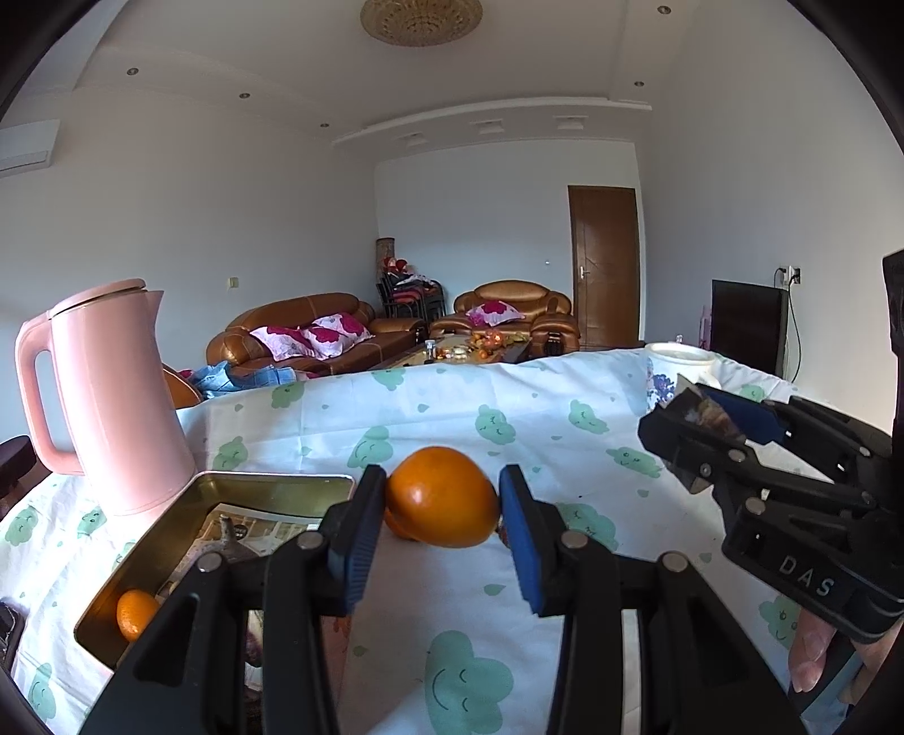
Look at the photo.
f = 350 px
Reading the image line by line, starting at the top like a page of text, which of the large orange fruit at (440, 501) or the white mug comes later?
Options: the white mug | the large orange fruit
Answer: the large orange fruit
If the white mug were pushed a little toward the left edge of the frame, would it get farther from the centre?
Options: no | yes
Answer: no
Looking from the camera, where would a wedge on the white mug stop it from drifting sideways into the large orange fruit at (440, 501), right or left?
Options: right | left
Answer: left
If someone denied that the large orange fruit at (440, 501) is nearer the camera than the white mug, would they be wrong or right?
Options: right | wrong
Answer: wrong
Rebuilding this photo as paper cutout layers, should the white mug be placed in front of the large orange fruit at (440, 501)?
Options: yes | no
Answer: no
